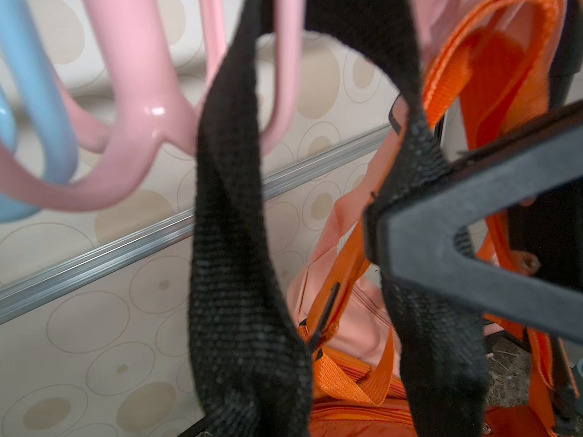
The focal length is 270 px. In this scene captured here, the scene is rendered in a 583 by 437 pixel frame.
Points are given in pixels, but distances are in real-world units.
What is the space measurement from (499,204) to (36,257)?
43.4 cm

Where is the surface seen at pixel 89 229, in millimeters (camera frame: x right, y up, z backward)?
(-264, -14, -325)

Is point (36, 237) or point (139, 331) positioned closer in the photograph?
point (36, 237)

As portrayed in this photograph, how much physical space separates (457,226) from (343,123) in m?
0.488

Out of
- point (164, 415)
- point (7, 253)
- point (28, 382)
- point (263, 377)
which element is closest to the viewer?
point (263, 377)

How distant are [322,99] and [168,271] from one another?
373 millimetres

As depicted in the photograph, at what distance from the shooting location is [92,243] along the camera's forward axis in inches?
13.12

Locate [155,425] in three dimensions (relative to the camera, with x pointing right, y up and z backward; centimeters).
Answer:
(-27.1, -38.6, -51.1)

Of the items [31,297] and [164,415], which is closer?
[31,297]

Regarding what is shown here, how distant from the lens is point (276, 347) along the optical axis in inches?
2.26

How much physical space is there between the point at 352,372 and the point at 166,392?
1.346 ft

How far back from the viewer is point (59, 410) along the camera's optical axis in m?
0.388

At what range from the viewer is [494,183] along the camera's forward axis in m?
0.060

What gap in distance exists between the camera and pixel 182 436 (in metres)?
0.534

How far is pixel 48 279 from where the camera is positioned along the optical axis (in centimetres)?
29.8

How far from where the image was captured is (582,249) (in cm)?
8.0

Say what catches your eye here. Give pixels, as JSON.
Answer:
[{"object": "strap", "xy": [234, 225]}]

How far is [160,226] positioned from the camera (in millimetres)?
364
